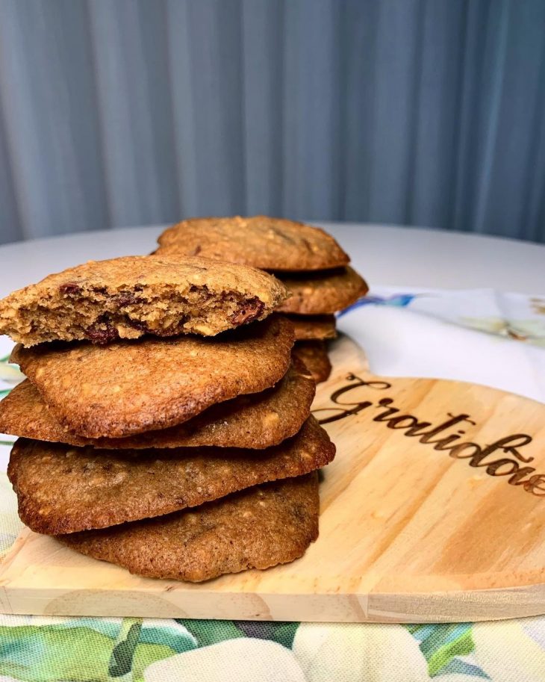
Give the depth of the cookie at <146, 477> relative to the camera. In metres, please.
0.264 metres

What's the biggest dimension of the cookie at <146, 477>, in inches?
3.2 inches

